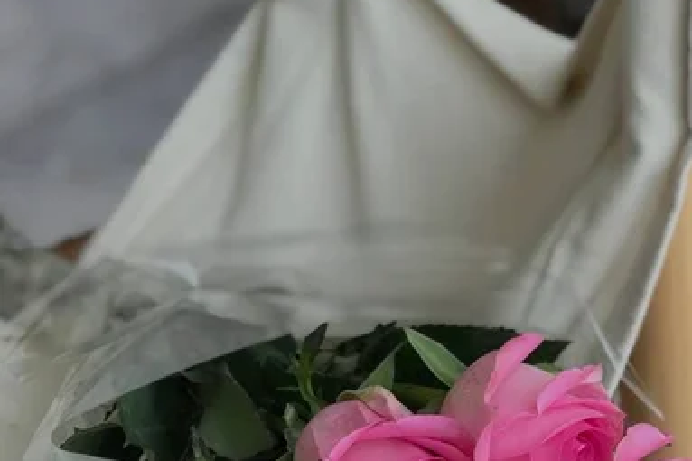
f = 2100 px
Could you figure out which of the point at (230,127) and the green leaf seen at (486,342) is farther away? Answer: point at (230,127)
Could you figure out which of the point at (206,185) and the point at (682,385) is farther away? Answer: point at (206,185)
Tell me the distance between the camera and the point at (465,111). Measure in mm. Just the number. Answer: 818
